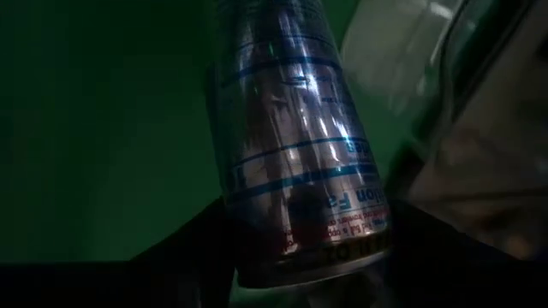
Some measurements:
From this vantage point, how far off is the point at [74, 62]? 5.6 in
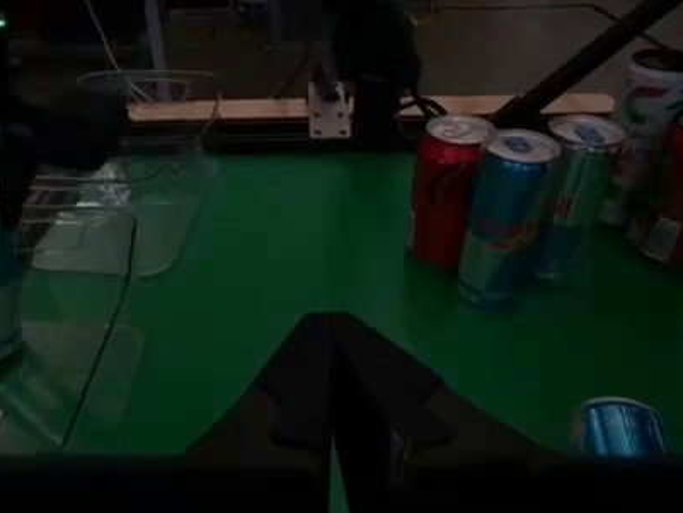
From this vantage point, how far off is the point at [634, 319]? 18.3 in
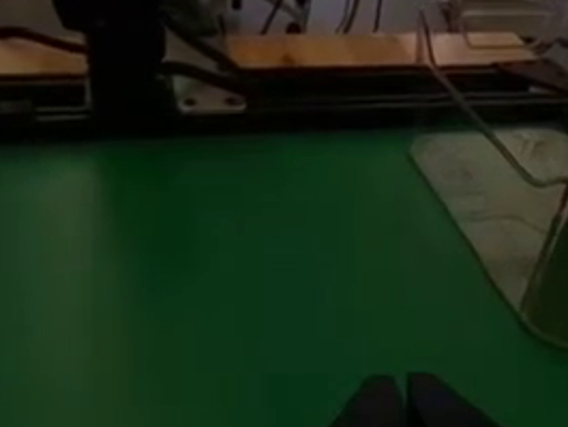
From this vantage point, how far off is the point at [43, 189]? 18.6 in
